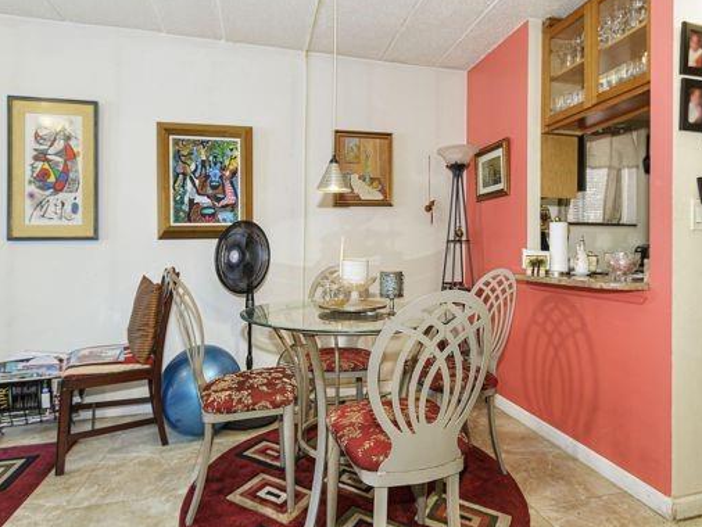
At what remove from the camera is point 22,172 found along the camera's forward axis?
3048mm

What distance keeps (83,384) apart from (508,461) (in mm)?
2299

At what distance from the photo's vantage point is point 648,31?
81.7 inches

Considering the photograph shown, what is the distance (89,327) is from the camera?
3151 mm

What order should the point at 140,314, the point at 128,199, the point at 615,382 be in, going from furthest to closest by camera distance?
the point at 128,199 > the point at 140,314 > the point at 615,382

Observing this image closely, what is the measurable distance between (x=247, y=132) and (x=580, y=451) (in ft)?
9.63

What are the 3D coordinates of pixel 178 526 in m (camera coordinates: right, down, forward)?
(-0.71, 1.09, 1.90)

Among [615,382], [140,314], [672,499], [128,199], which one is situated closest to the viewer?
[672,499]

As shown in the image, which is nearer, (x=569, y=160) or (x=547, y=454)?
(x=547, y=454)

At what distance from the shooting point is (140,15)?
2.99m

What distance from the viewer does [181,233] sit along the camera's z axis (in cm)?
321

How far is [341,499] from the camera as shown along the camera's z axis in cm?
206

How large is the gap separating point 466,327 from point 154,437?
2312 mm

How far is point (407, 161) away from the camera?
3.63 metres

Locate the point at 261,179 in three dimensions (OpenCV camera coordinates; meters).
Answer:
(-0.65, -0.61, 3.37)

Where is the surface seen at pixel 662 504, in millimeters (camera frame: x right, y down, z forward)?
(1346, 1040, 1874)

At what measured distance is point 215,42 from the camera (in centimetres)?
330

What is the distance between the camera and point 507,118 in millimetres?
3151

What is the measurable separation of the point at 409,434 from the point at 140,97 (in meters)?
2.94

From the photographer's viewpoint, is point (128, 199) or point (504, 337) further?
point (128, 199)

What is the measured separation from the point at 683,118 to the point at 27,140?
12.1 feet

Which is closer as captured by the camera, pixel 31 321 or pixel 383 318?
pixel 383 318

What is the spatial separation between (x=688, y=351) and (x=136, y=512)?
250 centimetres
